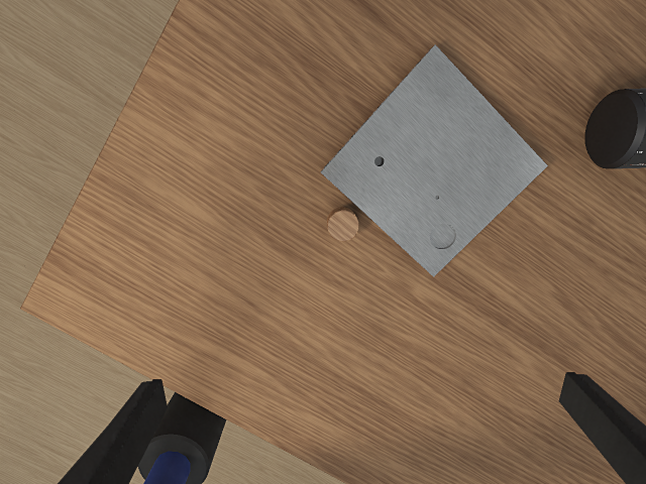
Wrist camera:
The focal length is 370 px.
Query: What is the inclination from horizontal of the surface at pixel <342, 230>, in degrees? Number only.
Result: 0
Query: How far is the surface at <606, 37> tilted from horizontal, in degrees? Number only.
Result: 0
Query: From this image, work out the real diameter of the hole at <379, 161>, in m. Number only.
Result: 0.010
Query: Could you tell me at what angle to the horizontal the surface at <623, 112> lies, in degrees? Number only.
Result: 90
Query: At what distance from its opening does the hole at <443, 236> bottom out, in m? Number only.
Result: 0.005
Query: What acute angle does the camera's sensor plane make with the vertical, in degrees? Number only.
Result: 76
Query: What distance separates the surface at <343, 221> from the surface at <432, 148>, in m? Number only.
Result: 0.116
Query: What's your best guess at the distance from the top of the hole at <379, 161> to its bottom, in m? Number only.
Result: 0.016
